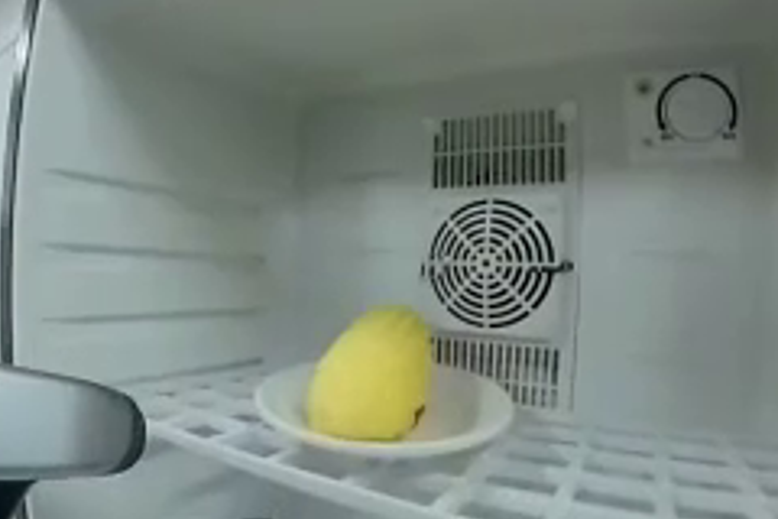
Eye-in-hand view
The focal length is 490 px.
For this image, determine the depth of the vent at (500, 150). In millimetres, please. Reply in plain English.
The vent at (500, 150) appears at a camera distance of 306 mm.
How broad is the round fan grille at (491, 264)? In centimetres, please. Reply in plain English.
The width of the round fan grille at (491, 264) is 8.4 cm.
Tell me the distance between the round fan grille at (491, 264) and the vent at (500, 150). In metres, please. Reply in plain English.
The distance separating the round fan grille at (491, 264) and the vent at (500, 150) is roughly 0.075 m.
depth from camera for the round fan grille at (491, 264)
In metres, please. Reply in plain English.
Measured from the camera, the round fan grille at (491, 264) is 0.307 m away.
